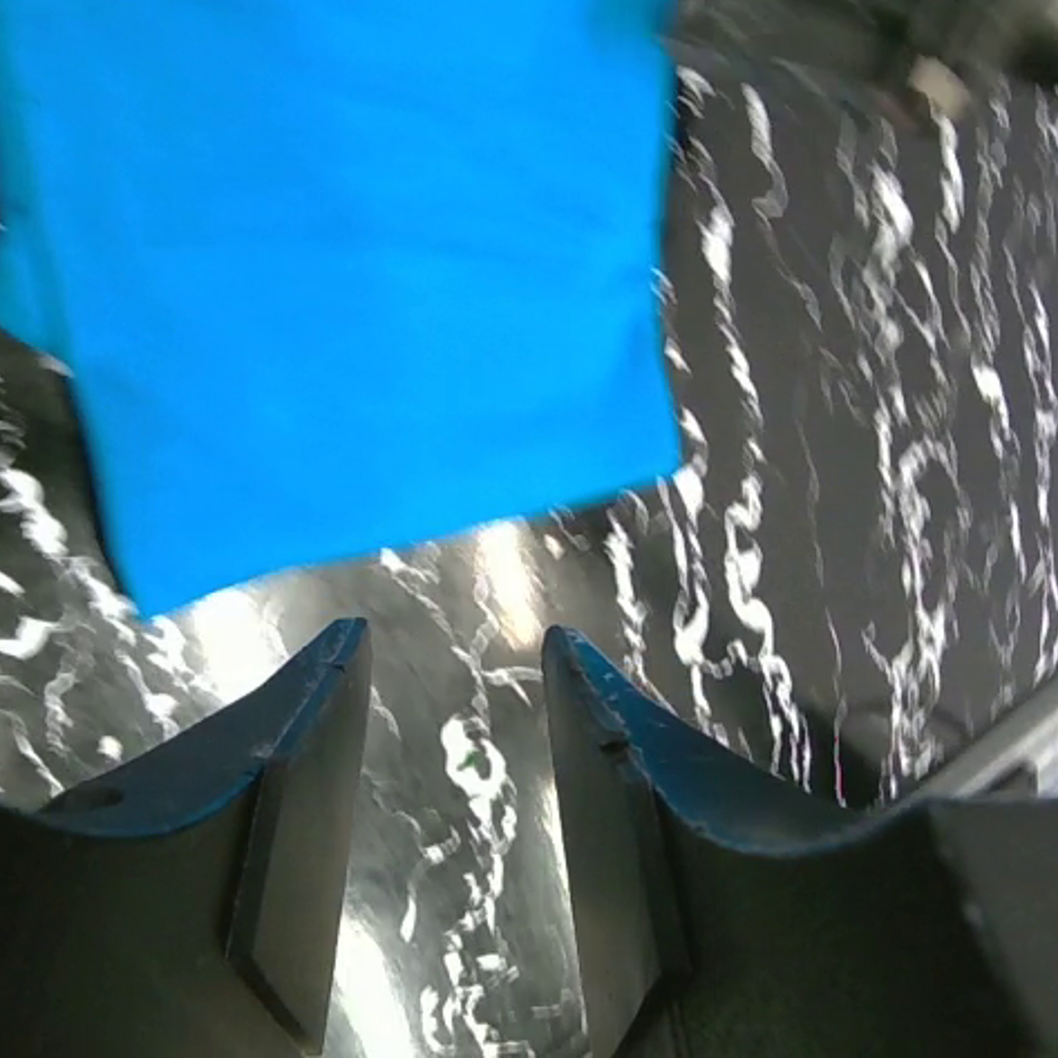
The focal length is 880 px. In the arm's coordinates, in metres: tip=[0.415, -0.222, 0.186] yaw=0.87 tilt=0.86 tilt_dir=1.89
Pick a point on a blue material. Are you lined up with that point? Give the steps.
Blue material: pixel (332, 240)
Where the gripper would land if it went straight down: (205, 516)
Error right in the image ≈ 0.042 m
Error up in the image ≈ 0.089 m
Image right, in the arm's axes = (cos(yaw), sin(yaw)) = (cos(0.87), sin(0.87)) = (0.645, 0.764)
Image up, in the arm's axes = (-sin(yaw), cos(yaw)) = (-0.764, 0.645)
Move = error right × image right + error up × image up = 0.042 × (0.645, 0.764) + 0.089 × (-0.764, 0.645) = (-0.041, 0.089) m
Goal = tip + move = (0.415, -0.222) + (-0.041, 0.089) = (0.374, -0.133) m
Distance to move = √((-0.041)² + 0.089²) = 0.098 m
Lined up (within 0.02 m)? 0.098 ≥ 0.02, so no
